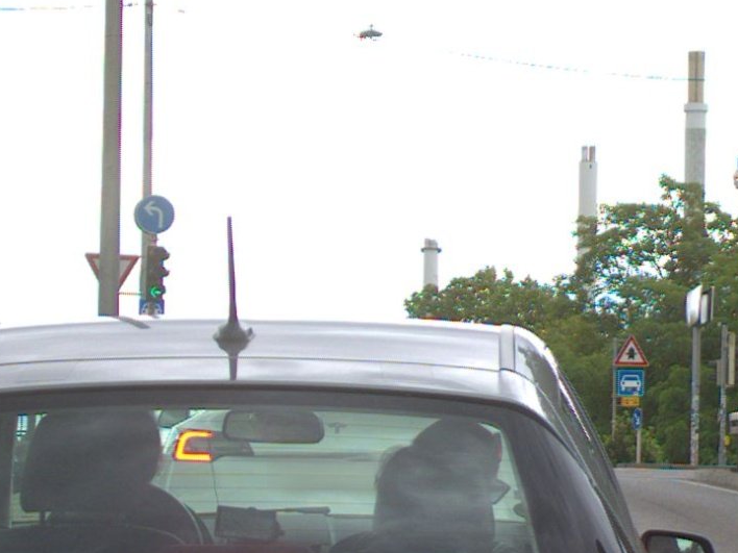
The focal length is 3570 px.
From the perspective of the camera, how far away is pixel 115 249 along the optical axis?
54.0 m

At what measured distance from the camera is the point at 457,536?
677 centimetres

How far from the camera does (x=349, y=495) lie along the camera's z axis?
19.0 feet

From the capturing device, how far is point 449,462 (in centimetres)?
709

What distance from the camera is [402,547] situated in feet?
19.1
